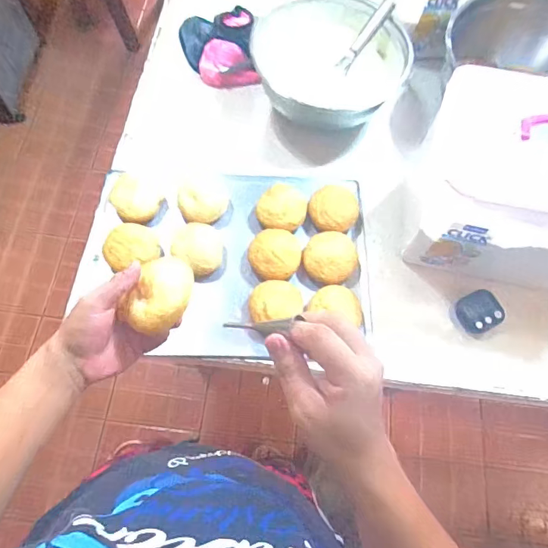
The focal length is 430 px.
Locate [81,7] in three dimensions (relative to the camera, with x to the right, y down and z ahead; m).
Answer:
(-0.711, -0.983, 1.591)

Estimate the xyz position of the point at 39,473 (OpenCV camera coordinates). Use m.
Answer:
(-0.690, 0.586, 1.265)

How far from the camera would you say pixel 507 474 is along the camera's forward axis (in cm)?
128.1

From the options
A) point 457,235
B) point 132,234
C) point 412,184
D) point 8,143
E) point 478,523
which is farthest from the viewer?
point 8,143

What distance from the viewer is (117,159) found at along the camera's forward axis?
758 millimetres

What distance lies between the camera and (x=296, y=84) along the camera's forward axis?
75.3cm

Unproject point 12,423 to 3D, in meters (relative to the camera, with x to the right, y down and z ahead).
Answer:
(-0.241, 0.138, 0.398)

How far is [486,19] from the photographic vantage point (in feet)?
2.303

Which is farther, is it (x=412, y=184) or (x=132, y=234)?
(x=412, y=184)

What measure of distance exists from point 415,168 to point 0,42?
1.496m

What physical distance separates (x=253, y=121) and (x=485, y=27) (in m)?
0.416

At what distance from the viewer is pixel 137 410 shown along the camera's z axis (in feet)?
4.508

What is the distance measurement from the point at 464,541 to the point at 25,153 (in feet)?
6.244

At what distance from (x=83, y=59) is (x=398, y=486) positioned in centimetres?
189.8

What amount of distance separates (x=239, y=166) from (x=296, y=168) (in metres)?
0.105

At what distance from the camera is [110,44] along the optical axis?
67.18 inches

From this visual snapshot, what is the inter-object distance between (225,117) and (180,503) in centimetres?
67.2

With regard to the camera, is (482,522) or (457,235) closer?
(457,235)

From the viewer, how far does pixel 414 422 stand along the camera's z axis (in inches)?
53.35

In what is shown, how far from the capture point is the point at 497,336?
68.6 centimetres

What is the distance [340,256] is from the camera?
676 millimetres

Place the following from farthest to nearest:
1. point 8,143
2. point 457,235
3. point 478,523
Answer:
point 8,143
point 478,523
point 457,235

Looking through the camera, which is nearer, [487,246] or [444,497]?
[487,246]
